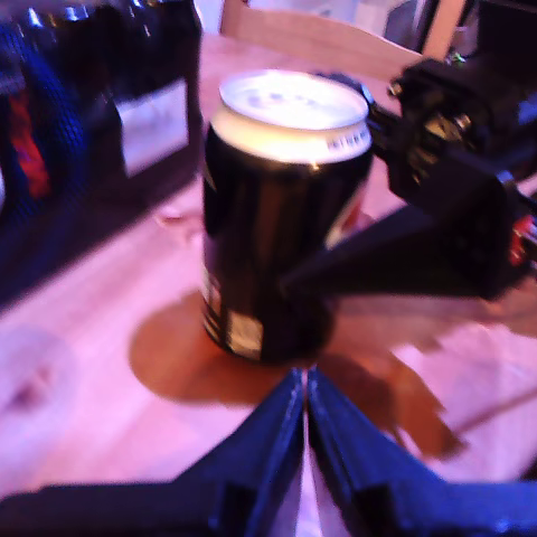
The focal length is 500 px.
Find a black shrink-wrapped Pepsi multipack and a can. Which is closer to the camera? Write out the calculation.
Black shrink-wrapped Pepsi multipack: at (62, 122), depth ≈ 22.4 cm
Can: at (288, 144), depth ≈ 16.4 cm
Comparison: 16.4 < 22.4
Answer: can
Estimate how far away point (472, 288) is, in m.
0.201
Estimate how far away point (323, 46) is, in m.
0.718
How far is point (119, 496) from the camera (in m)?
0.056
